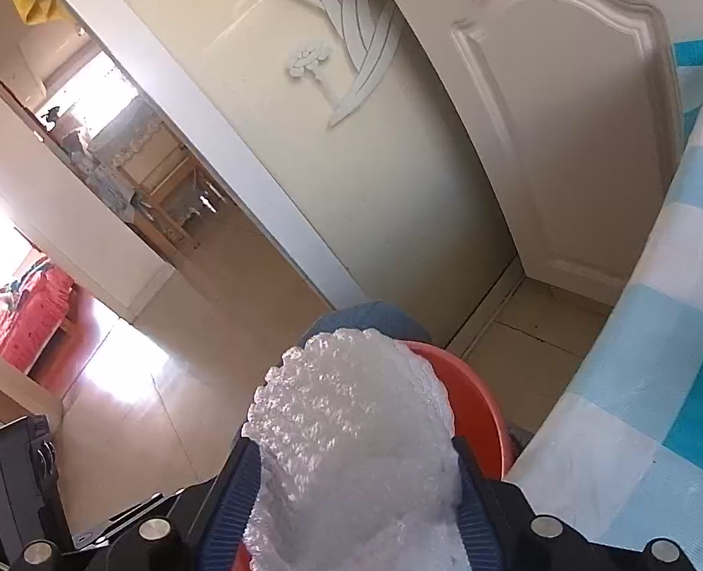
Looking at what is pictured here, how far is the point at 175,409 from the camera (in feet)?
4.734

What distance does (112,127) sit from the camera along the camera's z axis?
186.6 cm

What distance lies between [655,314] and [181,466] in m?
1.402

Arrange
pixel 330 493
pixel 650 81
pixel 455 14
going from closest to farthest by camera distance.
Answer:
pixel 330 493 → pixel 650 81 → pixel 455 14

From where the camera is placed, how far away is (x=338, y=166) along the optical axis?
606mm

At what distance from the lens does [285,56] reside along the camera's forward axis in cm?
51.5

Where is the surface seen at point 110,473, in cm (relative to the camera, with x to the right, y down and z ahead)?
(-102.5, 75.5, 142.6)

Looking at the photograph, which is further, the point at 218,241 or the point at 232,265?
the point at 218,241

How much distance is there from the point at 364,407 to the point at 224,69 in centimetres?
51.9

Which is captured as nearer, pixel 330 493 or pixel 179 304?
pixel 330 493

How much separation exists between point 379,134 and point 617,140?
351 millimetres

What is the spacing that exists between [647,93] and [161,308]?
2292mm

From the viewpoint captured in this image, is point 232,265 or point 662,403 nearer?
point 662,403

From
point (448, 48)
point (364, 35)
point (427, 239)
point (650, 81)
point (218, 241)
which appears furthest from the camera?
point (218, 241)

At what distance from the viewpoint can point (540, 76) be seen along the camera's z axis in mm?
425

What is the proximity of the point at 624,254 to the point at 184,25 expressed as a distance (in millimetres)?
682

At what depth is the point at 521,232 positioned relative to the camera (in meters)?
0.711

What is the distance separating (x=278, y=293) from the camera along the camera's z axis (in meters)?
1.555

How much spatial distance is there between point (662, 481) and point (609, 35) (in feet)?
1.379

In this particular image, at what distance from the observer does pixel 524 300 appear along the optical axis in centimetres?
88.1

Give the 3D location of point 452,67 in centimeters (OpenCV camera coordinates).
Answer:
(13.6, -30.5, 51.7)

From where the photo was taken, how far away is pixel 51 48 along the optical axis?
10.178ft

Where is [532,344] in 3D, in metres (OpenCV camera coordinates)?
(0.371, 0.114, 0.804)
